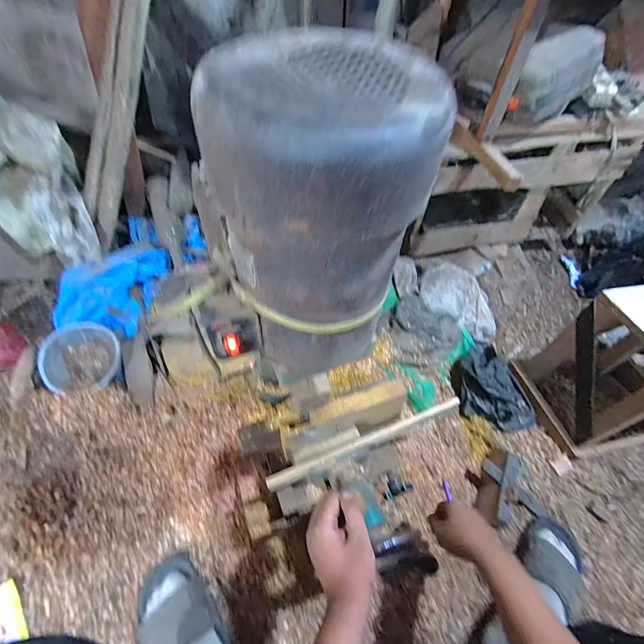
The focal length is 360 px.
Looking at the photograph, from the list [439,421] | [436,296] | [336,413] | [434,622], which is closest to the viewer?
[336,413]

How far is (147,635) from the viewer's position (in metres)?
0.607

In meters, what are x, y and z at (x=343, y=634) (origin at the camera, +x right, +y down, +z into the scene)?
(0.023, 0.336, 0.390)

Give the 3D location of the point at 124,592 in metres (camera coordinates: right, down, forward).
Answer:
(-0.355, 0.486, 0.651)

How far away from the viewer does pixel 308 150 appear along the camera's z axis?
148 millimetres

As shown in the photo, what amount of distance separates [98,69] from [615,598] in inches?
63.17

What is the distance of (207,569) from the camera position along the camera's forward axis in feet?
2.199

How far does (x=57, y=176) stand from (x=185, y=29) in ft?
1.680

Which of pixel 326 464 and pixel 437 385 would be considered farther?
pixel 437 385

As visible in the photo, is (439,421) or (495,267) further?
(495,267)

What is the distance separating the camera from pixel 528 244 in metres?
1.294

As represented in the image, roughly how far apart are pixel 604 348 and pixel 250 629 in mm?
1212

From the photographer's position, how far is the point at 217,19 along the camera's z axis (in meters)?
1.075

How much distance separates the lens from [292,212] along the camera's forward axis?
17.2 cm

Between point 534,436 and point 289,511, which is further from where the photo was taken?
point 534,436

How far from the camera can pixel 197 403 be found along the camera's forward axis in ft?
2.564

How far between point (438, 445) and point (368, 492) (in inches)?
12.83

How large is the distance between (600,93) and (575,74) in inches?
5.26

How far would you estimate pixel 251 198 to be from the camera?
0.175 m

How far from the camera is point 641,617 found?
0.705 m

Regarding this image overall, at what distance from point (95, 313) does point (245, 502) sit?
630 millimetres

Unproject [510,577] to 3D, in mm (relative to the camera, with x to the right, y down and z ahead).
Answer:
(236, 320, 454)

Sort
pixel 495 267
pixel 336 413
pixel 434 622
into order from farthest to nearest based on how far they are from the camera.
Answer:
pixel 495 267, pixel 434 622, pixel 336 413
